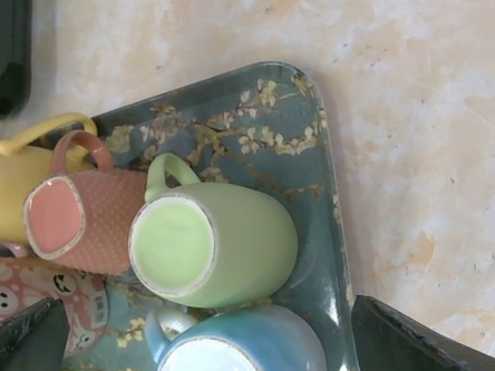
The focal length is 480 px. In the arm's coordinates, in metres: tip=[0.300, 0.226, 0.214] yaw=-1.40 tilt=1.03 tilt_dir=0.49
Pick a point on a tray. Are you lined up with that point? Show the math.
Tray: at (242, 121)
Where the gripper would land if it went straight down: (347, 291)
Error right in the picture ≈ -0.073 m
Error up in the picture ≈ 0.124 m
Picture right, in the arm's axes = (cos(yaw), sin(yaw)) = (cos(-1.40), sin(-1.40)) = (0.170, -0.985)
Picture up, in the arm's axes = (-sin(yaw), cos(yaw)) = (0.985, 0.170)
Move = error right * picture right + error up * picture up = -0.073 * (0.170, -0.985) + 0.124 * (0.985, 0.170) = (0.110, 0.093) m
Target = tip + move = (0.300, 0.226) + (0.110, 0.093) = (0.410, 0.319) m
Distance to move = sqrt(0.110^2 + 0.093^2) = 0.144 m
Lined up (within 0.02 m)? 0.144 >= 0.02, so no
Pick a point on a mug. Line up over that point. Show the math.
Mug: at (242, 364)
Where the gripper would land if it went straight down: (347, 291)
Error right in the picture ≈ -0.036 m
Error up in the picture ≈ -0.037 m
Picture right, in the arm's axes = (cos(yaw), sin(yaw)) = (cos(-1.40), sin(-1.40)) = (0.170, -0.985)
Picture up, in the arm's axes = (-sin(yaw), cos(yaw)) = (0.985, 0.170)
Move = error right * picture right + error up * picture up = -0.036 * (0.170, -0.985) + (-0.037) * (0.985, 0.170) = (-0.043, 0.029) m
Target = tip + move = (0.300, 0.226) + (-0.043, 0.029) = (0.257, 0.255) m
Distance to move = sqrt((-0.043)^2 + 0.029^2) = 0.052 m
Lined up before moving (within 0.02 m)? 0.052 >= 0.02, so no
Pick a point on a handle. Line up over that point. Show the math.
Handle: at (166, 158)
Where the gripper would land if it went straight down: (347, 291)
Error right in the picture ≈ -0.106 m
Error up in the picture ≈ 0.089 m
Picture right, in the arm's axes = (cos(yaw), sin(yaw)) = (cos(-1.40), sin(-1.40)) = (0.170, -0.985)
Picture up, in the arm's axes = (-sin(yaw), cos(yaw)) = (0.985, 0.170)
Move = error right * picture right + error up * picture up = -0.106 * (0.170, -0.985) + 0.089 * (0.985, 0.170) = (0.070, 0.120) m
Target = tip + move = (0.300, 0.226) + (0.070, 0.120) = (0.370, 0.346) m
Distance to move = sqrt(0.070^2 + 0.120^2) = 0.139 m
Lined up before moving (within 0.02 m)? 0.139 >= 0.02, so no
